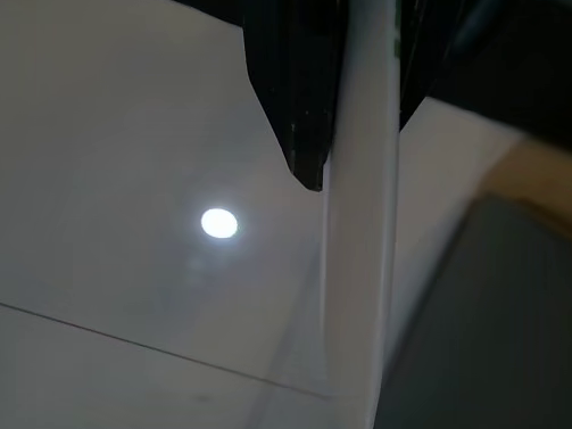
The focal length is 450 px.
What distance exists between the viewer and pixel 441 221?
557 mm

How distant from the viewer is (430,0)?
0.064 metres

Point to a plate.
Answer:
[362,248]

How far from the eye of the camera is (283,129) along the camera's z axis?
7.9cm

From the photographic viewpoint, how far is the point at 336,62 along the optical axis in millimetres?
71

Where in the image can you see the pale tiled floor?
(98, 291)

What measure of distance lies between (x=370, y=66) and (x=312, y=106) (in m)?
0.011

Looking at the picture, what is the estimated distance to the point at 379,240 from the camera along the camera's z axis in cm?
6.7

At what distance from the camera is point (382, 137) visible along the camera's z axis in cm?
6.6

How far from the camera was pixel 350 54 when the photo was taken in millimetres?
74

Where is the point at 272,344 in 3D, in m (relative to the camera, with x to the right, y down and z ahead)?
(-0.020, 0.183, 0.618)

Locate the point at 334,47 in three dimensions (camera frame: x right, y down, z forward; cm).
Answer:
(0.7, -2.5, 6.9)

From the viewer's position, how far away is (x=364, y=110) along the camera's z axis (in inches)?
2.81
